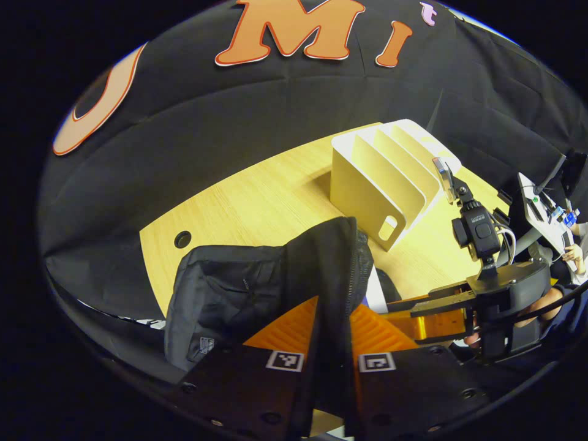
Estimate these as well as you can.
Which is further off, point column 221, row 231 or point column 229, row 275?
Looking at point column 221, row 231 and point column 229, row 275, the one further back is point column 221, row 231.
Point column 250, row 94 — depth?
The z-distance from the camera to point column 250, row 94 is 15.3 inches.
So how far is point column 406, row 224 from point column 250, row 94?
Straight-line distance, point column 406, row 224 to point column 250, row 94: 19.6 inches.
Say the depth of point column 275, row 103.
Seen from the camera, point column 275, row 103 lies at a depth of 18.0 inches.
